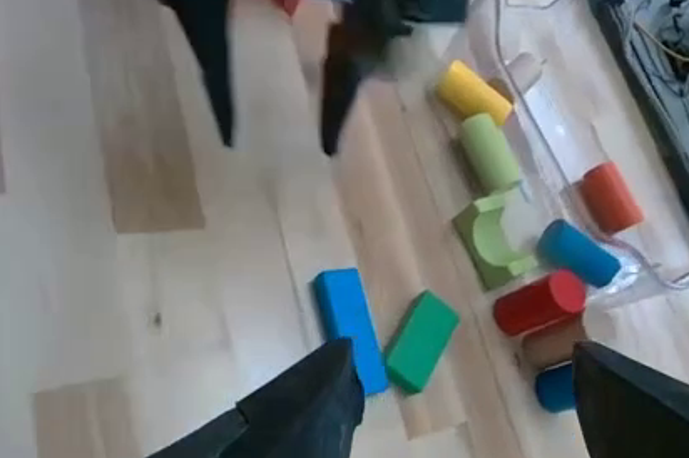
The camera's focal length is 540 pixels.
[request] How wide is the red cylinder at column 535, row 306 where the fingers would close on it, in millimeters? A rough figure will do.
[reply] 28
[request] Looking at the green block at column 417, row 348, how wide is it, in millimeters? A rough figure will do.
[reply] 28
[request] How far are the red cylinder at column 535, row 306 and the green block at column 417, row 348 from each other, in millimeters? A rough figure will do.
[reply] 86
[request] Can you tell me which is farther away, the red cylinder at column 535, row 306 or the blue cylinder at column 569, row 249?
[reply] blue cylinder
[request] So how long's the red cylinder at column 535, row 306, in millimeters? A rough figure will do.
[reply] 65
